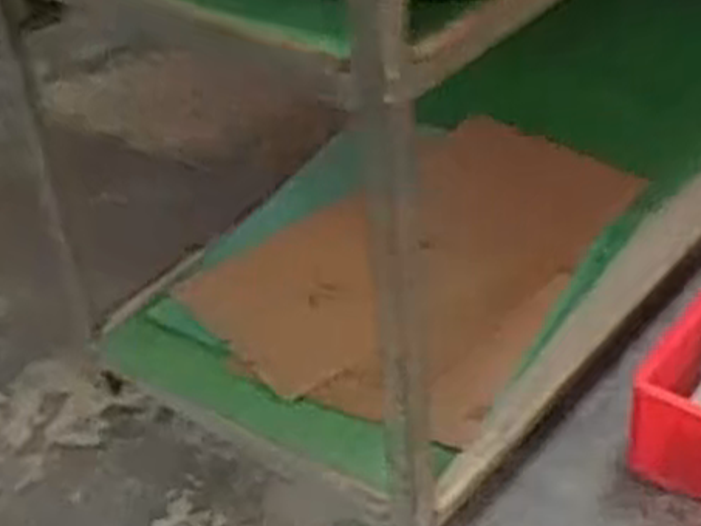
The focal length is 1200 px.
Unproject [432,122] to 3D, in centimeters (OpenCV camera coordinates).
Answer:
(11.6, -19.7, 167.6)

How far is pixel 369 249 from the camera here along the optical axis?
1.619 metres

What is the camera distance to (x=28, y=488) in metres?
1.580

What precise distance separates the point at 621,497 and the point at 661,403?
150 mm

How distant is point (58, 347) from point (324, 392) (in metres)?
0.380

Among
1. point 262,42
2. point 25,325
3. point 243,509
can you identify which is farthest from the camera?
point 25,325

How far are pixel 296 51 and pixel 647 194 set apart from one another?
112.2 cm

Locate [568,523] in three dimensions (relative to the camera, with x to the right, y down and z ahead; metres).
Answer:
(0.281, 0.336, 1.530)

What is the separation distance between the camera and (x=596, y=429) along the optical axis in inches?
65.15

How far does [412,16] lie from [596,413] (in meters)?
0.839

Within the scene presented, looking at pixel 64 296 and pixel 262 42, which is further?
pixel 64 296

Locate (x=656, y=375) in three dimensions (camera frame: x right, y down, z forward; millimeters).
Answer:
(393, 144, 1519)

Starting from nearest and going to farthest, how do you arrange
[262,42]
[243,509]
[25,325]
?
[262,42] < [243,509] < [25,325]

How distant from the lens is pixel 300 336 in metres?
1.697

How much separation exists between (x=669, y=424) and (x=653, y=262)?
1.376 ft

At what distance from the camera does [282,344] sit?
169.5cm

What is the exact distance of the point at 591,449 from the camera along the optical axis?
1.643 m

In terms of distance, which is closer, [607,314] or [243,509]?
[243,509]

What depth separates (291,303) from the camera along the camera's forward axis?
1633 millimetres

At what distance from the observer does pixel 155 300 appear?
161.3cm

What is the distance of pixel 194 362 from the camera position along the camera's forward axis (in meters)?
1.554

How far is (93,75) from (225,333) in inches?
25.96
